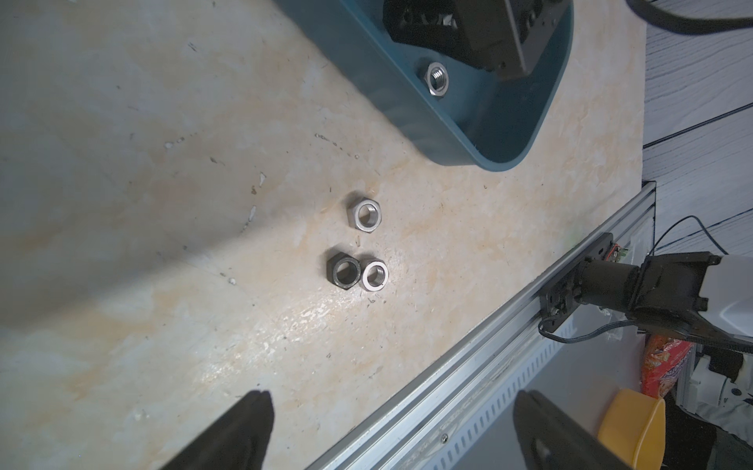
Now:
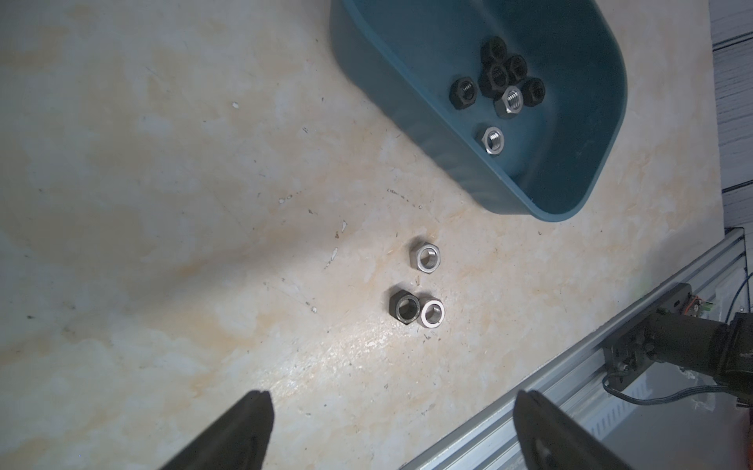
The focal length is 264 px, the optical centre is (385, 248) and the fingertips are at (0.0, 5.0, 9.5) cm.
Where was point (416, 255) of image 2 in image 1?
[354, 212]
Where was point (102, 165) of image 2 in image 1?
out of view
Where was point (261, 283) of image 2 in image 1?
[153, 253]
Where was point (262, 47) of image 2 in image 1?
out of view
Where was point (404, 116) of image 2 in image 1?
[331, 41]
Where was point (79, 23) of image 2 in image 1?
out of view
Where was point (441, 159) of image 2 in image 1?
[377, 97]
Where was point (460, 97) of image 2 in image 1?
[400, 25]
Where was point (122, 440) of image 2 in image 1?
out of view
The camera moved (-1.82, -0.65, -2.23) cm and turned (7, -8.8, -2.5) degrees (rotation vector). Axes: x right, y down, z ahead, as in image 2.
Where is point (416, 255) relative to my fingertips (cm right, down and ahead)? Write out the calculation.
Same point in image 1: (354, 212)
Lens distortion: small
Corrected for the turn = (354, 212) rotated by (-7, 8.8, 2.5) degrees = (396, 244)
Shift in x = 396 - 416 = -20 px
Pixels from centre = 396 - 385 = 11 px
Depth = (focal length * move right - pixels from centre * move ahead) / shift = (264 * (-1.82) - 11 * (-2.23)) / (-20) = (-480.48 - (-24.53)) / (-20) = -455.95 / (-20) = 22.8 cm
Right of the camera = (x - centre x) * depth / focal length = (416 - 385) * 22.8 / 264 = 2.7 cm
Down from the camera = (y - centre y) * depth / focal length = (255 - 248) * 22.8 / 264 = 0.6 cm
Offset = (right, down, depth) - fingertips = (2.7, 0.6, 22.8) - (0.0, 5.0, 9.5) = (2.7, -4.4, 13.3) cm
Is that point where the fingertips would close? no
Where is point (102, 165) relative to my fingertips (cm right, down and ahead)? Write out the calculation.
Same point in image 1: out of view, so can't triangulate
Depth ≈ 15.3 cm
Right of the camera ≈ -16.5 cm
Down from the camera ≈ -4.6 cm
Offset = (right, down, depth) - fingertips = (-16.5, -4.6, 15.3) - (0.0, 5.0, 9.5) = (-16.5, -9.6, 5.8) cm
Is that point where the fingertips would close? no
